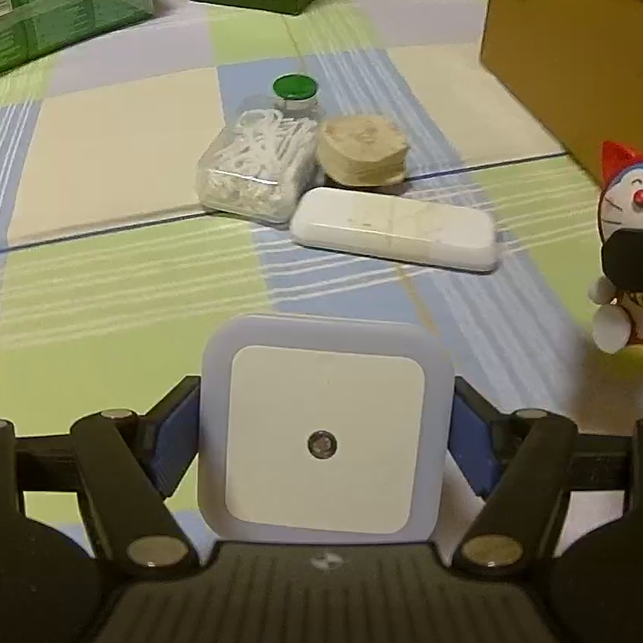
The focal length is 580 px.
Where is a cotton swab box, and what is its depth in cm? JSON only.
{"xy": [257, 167], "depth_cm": 32.0}
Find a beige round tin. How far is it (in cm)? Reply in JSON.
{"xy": [362, 148], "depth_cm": 31.9}
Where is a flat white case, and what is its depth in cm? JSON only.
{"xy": [393, 240], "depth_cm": 30.0}
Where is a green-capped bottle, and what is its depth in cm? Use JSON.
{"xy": [295, 90], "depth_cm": 36.9}
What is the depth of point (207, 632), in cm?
4.7
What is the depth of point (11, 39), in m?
0.429
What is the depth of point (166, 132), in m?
0.386
